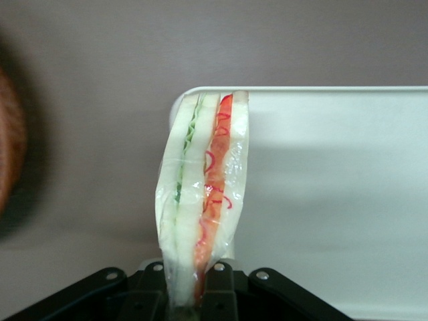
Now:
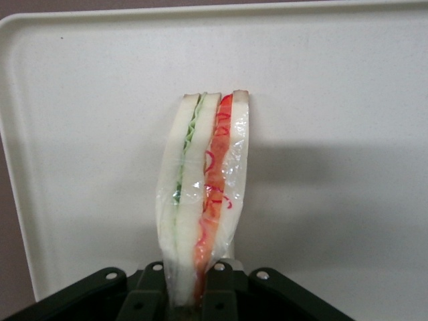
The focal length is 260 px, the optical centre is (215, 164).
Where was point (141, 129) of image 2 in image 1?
[273, 165]
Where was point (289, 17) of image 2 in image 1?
[390, 93]
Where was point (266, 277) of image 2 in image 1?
on the gripper
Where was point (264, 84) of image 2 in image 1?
[367, 137]
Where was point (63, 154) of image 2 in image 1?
hidden
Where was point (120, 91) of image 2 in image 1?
[261, 139]
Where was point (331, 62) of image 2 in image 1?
[417, 123]
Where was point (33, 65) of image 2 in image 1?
hidden
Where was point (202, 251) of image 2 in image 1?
moved
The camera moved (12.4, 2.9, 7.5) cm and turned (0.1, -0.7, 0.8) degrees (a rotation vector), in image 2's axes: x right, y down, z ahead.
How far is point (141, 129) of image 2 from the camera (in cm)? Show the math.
In image 1: (273, 165)
Lens distortion: small
Without the rotation = (273, 165) rotated by (-0.1, 0.7, -0.8) degrees = (276, 165)
Shift in x = 276 − 141 = 135 px
Pixels from centre = 276 − 215 = 61 px
Depth = (focal length × move right − pixels from centre × move ahead) ÷ shift = (260 × 12.4 − 61 × 7.5) ÷ 135 = (3224 − 457.5) ÷ 135 = 2766.5 ÷ 135 = 20.5 cm
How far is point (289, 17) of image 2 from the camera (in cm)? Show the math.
In image 1: (390, 93)
Lens distortion: small
Without the rotation = (390, 93) rotated by (-0.1, 0.7, -0.8) degrees = (394, 90)
Shift in x = 394 − 289 = 105 px
Pixels from centre = 394 − 215 = 179 px
Depth = (focal length × move right − pixels from centre × move ahead) ÷ shift = (260 × 12.4 − 179 × 7.5) ÷ 105 = (3224 − 1342.5) ÷ 105 = 1881.5 ÷ 105 = 17.9 cm
